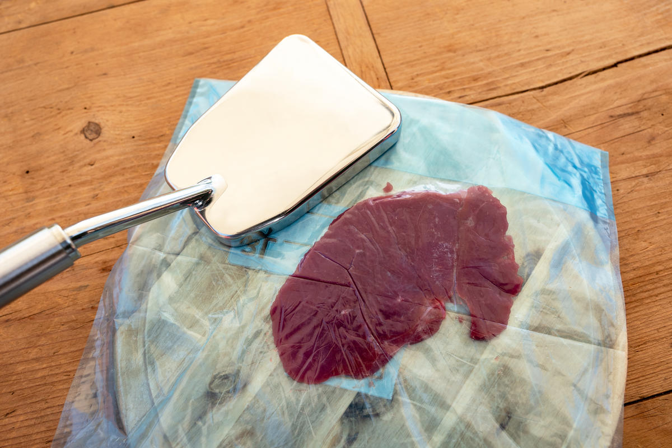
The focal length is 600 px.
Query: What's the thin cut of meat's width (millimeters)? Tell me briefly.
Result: The span of the thin cut of meat from edge to edge is 90 millimeters.
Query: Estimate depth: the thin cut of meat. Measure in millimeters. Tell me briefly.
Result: From the lens, the thin cut of meat is about 359 millimeters away.
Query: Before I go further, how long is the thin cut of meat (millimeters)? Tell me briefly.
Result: Lengthwise, the thin cut of meat comes in at around 155 millimeters.
